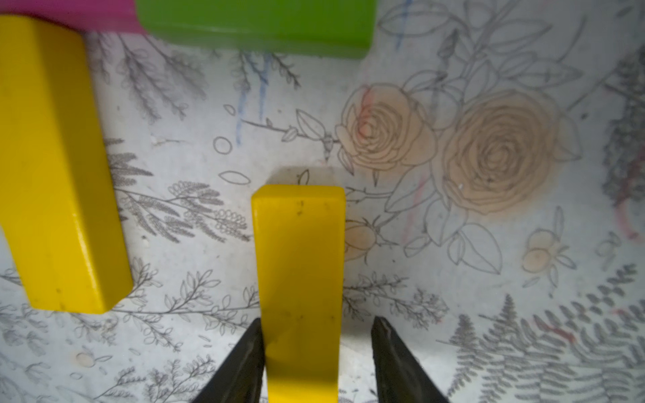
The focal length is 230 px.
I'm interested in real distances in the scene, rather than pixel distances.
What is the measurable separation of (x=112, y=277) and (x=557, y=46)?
0.170 metres

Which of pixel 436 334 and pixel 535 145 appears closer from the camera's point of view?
pixel 535 145

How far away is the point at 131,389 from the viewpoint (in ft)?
0.388

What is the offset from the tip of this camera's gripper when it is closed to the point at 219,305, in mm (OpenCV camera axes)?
(-45, -7, 5)

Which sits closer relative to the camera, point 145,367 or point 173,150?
point 173,150

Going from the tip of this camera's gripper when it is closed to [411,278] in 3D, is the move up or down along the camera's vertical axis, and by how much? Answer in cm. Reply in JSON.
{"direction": "up", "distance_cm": 2.1}

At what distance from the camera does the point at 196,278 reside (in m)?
0.097

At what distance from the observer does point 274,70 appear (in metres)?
0.074

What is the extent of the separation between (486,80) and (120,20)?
10.7 centimetres

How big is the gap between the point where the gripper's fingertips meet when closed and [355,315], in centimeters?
1.6

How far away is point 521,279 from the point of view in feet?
0.299

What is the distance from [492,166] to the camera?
79 millimetres

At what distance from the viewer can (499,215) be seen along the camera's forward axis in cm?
8.4

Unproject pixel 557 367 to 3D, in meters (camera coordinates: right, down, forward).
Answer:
(0.109, 0.071, 0.103)

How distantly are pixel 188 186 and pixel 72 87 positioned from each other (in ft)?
0.137

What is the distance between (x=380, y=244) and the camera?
0.292ft

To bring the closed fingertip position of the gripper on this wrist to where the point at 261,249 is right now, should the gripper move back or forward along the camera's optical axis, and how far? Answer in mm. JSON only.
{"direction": "back", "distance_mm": 22}

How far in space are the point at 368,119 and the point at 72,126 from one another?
0.095 m

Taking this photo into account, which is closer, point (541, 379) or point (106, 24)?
point (106, 24)

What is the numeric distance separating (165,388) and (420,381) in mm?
129

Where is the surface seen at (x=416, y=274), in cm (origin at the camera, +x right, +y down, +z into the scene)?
(3.9, 2.8, 9.2)

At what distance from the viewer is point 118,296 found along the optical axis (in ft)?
0.299

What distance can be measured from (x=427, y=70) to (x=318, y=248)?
63 mm

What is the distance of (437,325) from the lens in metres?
0.099

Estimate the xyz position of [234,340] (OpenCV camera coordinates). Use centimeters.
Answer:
(-4.0, 6.1, 10.6)
